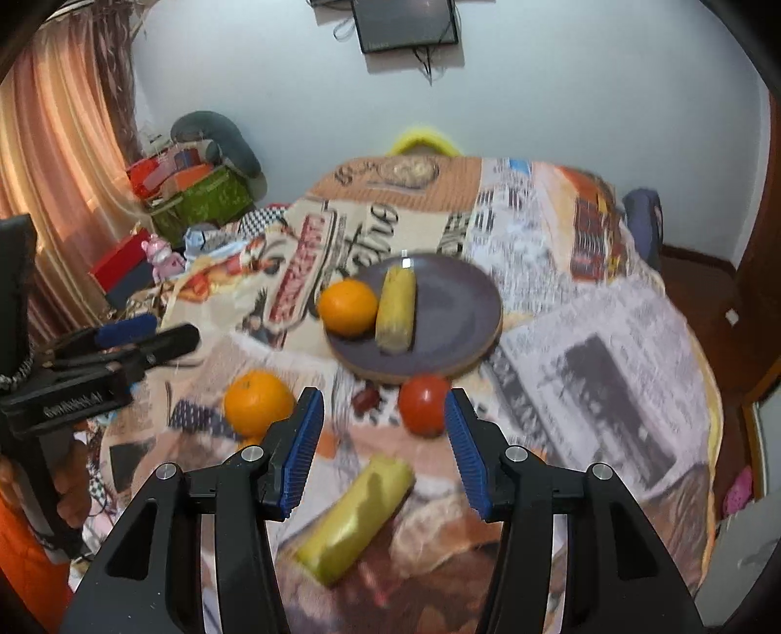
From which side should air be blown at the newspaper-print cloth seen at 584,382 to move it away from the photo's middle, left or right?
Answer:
left
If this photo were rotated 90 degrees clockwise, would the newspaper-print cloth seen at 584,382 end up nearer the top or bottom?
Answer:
bottom
